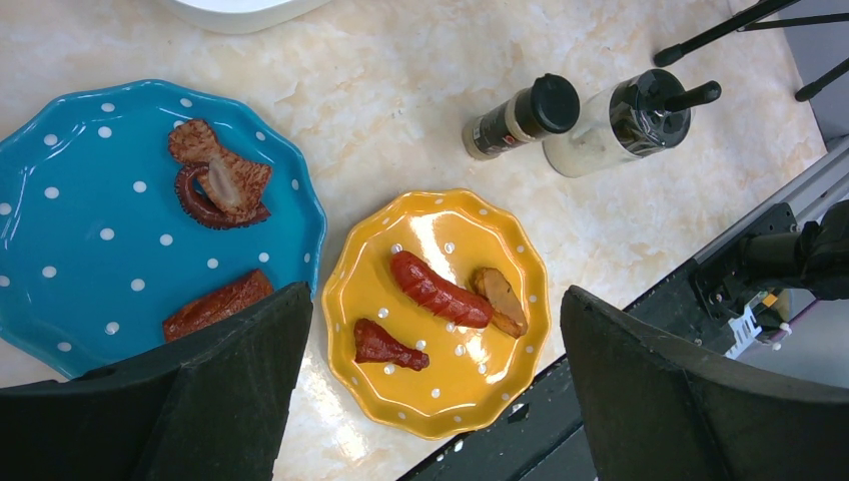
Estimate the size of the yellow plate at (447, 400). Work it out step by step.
Real span ≈ 19.2 cm
Edge pixels: (425, 192), (448, 435)
Apparent span = √((448 − 425)² + (435 − 192)²) = 244 px
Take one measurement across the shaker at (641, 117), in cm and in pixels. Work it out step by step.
Real span ≈ 14.9 cm
Edge pixels: (548, 158), (718, 84)
Apparent span = √((718 − 548)² + (158 − 84)²) = 185 px
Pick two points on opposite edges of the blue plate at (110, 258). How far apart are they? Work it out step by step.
Real span ≈ 14.6 cm
Edge pixels: (97, 90), (175, 311)
Apparent span = √((175 − 97)² + (311 − 90)²) = 234 px
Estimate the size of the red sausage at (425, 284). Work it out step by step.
Real span ≈ 9.0 cm
Edge pixels: (390, 263), (486, 323)
Apparent span = √((486 − 390)² + (323 − 263)²) = 113 px
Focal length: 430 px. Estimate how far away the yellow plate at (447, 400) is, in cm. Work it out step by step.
Depth = focal length × real span ÷ apparent span = 430 × 19.2 ÷ 244 = 33.8 cm
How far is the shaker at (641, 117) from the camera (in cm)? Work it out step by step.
Depth = focal length × real span ÷ apparent span = 430 × 14.9 ÷ 185 = 34.6 cm
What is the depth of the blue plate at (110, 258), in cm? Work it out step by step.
Depth = focal length × real span ÷ apparent span = 430 × 14.6 ÷ 234 = 26.8 cm
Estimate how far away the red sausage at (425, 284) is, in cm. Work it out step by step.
Depth = focal length × real span ÷ apparent span = 430 × 9.0 ÷ 113 = 34.2 cm
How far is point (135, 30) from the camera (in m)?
0.294
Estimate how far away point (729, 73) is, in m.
0.530
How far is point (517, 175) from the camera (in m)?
0.404
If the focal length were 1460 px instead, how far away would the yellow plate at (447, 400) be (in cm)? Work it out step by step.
Depth = focal length × real span ÷ apparent span = 1460 × 19.2 ÷ 244 = 114.9 cm
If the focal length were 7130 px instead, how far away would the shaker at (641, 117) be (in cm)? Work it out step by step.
Depth = focal length × real span ÷ apparent span = 7130 × 14.9 ÷ 185 = 574.3 cm
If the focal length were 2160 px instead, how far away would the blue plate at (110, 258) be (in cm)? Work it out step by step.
Depth = focal length × real span ÷ apparent span = 2160 × 14.6 ÷ 234 = 134.8 cm
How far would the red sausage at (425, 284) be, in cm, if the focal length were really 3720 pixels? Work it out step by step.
Depth = focal length × real span ÷ apparent span = 3720 × 9.0 ÷ 113 = 296.3 cm
